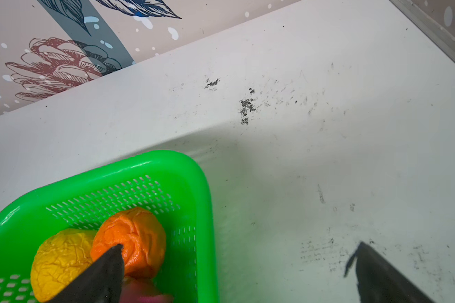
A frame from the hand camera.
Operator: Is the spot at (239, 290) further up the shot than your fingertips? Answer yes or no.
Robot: No.
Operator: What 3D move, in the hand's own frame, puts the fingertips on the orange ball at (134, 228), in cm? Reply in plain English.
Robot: The hand-frame displacement from the fingertips to the orange ball at (134, 228) is 10 cm to the left, 11 cm down and 10 cm forward.
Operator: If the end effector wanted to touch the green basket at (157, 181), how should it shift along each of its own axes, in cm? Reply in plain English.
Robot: In the end effector's own frame, reaching the green basket at (157, 181) takes a move of 9 cm to the left, 8 cm down and 14 cm forward.
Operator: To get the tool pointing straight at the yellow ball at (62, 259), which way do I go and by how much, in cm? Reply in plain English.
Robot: The gripper is lined up with the yellow ball at (62, 259) once it moves 18 cm to the left and 14 cm down.
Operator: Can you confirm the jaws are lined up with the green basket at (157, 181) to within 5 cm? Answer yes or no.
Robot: no
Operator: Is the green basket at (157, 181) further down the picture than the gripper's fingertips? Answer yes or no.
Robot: No.
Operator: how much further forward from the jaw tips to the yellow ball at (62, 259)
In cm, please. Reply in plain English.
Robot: To be level with the yellow ball at (62, 259), the gripper must still advance 9 cm.
